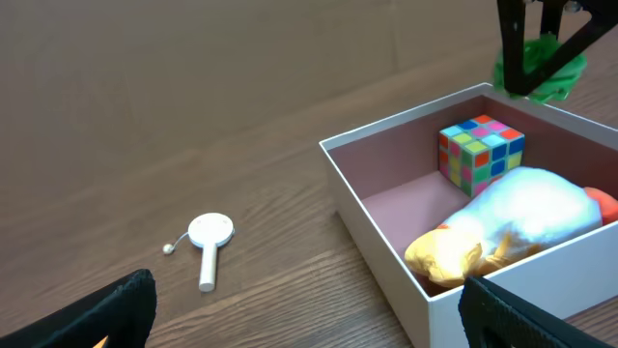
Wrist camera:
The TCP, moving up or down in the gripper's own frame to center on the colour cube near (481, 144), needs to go 3.4 centimeters down.
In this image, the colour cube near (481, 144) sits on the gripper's right.
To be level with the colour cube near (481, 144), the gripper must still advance 21.4 centimeters.
